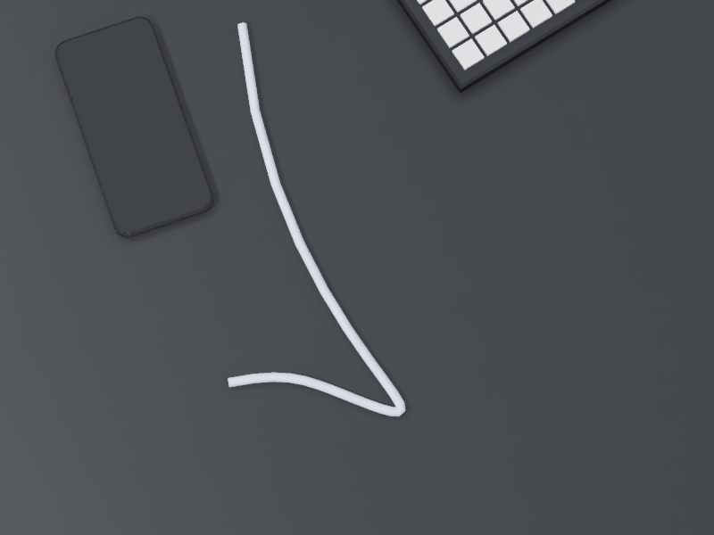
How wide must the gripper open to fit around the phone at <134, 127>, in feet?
~0.2ft
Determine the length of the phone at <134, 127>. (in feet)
~0.5ft
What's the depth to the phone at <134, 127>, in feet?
~6.4ft
